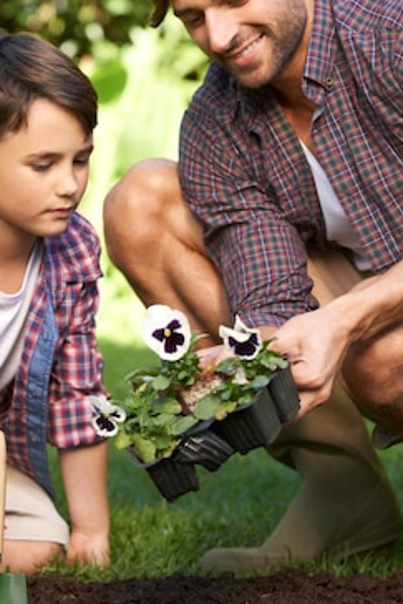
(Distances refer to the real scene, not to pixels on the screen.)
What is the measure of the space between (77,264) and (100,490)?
45 cm

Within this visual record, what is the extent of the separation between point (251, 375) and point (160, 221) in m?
0.81

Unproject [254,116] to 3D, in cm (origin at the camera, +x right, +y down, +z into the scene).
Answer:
(10, -35, 277)

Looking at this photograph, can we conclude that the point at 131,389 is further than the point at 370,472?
No

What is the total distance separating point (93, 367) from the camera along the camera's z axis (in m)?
2.96

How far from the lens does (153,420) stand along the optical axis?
2154 mm

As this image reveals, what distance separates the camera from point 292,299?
2674 mm

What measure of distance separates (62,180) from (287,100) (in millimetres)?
478

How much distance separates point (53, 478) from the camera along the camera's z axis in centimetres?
364

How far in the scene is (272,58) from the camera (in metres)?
2.62

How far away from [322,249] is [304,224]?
0.29 feet

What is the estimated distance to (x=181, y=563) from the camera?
284 centimetres

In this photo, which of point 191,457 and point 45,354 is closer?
point 191,457

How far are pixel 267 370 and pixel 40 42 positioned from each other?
3.17ft

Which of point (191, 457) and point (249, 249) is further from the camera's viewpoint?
point (249, 249)

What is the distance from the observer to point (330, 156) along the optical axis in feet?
8.72

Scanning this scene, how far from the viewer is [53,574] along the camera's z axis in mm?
2701

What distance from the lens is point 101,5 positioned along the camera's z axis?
26.3 feet

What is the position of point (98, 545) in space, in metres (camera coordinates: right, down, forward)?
(-0.20, 0.47, 2.87)

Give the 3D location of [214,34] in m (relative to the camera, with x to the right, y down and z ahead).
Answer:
(0.02, -0.47, 2.57)

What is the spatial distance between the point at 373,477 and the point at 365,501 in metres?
0.05
